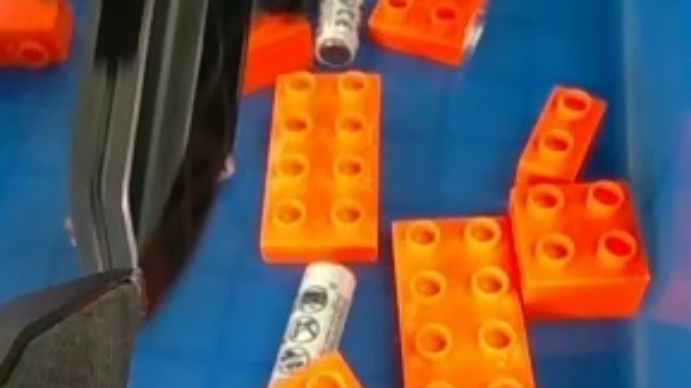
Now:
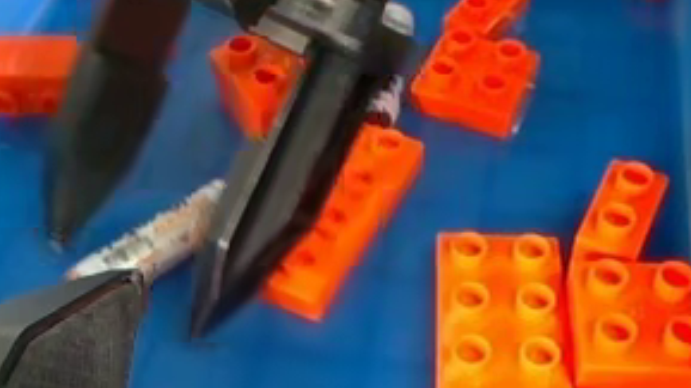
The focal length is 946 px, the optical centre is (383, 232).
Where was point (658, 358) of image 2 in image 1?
[594, 270]
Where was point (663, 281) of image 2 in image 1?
[594, 200]
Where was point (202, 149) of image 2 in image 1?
hidden
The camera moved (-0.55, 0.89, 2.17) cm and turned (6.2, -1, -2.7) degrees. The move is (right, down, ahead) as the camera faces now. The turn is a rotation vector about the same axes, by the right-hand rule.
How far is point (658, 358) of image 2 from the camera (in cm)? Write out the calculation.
Match in image 1: (594, 270)
Lens distortion: small
Without the rotation = (594, 270) rotated by (-6.2, 1, 2.7) degrees = (609, 384)
Disparity in x = 609 - 658 = -49 px
Pixels from centre = 609 - 383 = 226 px
Depth = (focal length * move right - pixels from centre * move ahead) / disparity = (946 * (-0.55) - 226 * 2.17) / (-49) = (-520.3 - 490.42) / (-49) = -1010.72 / (-49) = 20.6 cm
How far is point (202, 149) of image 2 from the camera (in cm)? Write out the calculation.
Match in image 1: hidden, so can't triangulate
Depth by eye ~ 26.7 cm
